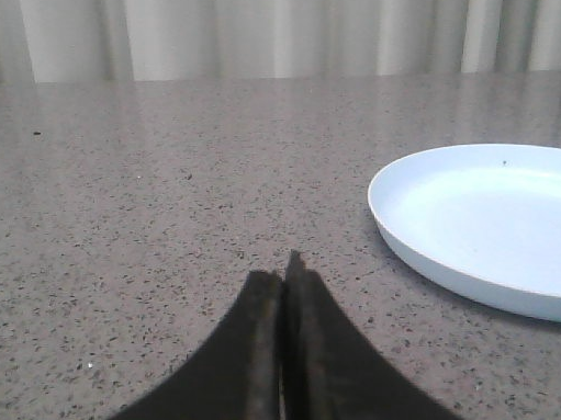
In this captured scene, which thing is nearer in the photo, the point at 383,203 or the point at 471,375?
the point at 471,375

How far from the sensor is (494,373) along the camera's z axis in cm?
21.2

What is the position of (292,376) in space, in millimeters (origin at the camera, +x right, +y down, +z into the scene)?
(2, 30, 98)

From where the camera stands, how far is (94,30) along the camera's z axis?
0.68 metres

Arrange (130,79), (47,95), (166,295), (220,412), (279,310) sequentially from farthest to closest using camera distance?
(130,79) → (47,95) → (166,295) → (279,310) → (220,412)

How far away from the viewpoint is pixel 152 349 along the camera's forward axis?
23.1cm

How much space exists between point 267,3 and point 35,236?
0.44m

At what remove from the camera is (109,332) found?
24.2 cm

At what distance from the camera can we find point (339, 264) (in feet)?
0.93

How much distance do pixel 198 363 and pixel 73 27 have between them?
686 mm

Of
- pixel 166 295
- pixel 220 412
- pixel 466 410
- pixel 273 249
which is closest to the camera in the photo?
pixel 220 412

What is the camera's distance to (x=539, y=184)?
36.5cm

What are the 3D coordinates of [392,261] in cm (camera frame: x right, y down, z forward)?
(5.9, 2.7, 28.6)

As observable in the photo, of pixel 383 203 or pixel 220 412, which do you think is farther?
pixel 383 203

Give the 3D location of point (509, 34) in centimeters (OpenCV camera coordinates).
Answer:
(28.9, -22.2, 67.2)

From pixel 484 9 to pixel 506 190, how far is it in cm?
37.5

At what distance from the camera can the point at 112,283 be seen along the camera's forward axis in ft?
0.91

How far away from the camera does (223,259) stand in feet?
0.96

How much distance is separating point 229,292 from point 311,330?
17.7 cm

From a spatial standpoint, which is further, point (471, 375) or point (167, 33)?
point (167, 33)

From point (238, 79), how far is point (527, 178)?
0.41 meters

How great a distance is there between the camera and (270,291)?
0.11 m

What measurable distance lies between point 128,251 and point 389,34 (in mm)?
484
